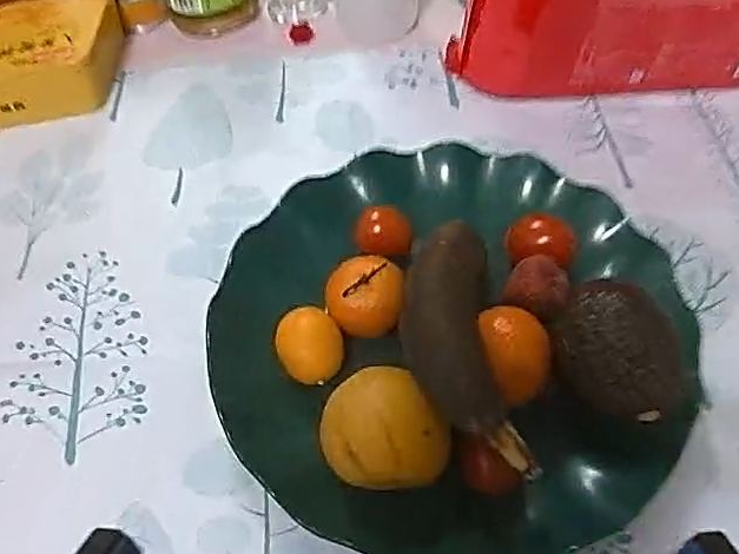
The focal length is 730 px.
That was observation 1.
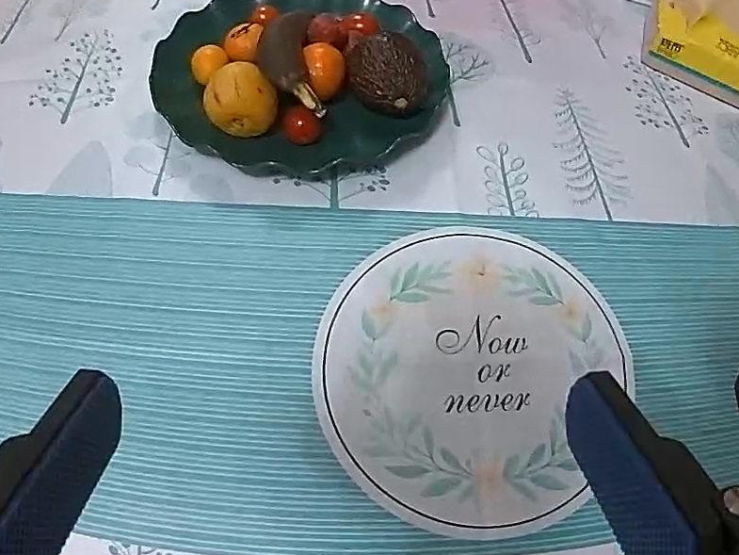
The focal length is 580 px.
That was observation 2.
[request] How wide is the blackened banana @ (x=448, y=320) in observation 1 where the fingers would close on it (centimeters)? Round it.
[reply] About 3 cm.
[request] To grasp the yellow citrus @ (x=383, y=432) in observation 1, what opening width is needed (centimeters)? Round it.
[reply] About 5 cm.
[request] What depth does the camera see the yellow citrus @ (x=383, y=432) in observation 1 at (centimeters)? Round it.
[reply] About 28 cm.
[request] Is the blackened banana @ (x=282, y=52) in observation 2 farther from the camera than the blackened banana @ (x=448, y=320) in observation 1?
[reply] Yes.
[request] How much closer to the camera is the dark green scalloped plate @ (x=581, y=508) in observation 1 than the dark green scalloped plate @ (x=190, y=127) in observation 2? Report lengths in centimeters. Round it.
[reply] 10 cm.
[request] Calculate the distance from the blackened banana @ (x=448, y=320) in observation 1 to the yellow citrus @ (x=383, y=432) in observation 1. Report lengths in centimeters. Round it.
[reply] About 5 cm.
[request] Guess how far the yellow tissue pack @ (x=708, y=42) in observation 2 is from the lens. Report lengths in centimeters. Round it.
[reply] About 47 cm.
